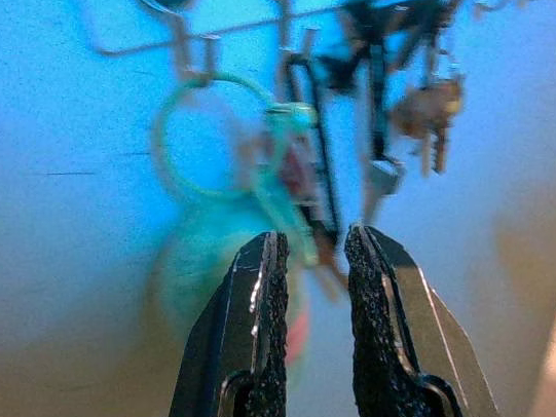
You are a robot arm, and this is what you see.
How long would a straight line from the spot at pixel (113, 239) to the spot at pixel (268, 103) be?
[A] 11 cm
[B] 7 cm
[B]

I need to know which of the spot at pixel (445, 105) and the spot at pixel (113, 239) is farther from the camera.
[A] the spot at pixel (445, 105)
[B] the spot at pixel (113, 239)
[A]

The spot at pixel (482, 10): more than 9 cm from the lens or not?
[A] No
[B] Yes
[B]

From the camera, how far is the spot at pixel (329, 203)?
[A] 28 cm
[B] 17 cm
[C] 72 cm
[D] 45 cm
[B]

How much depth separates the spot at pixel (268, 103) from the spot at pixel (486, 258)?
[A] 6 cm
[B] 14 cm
[B]

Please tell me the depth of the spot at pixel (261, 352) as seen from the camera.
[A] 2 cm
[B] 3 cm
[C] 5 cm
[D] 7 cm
[D]

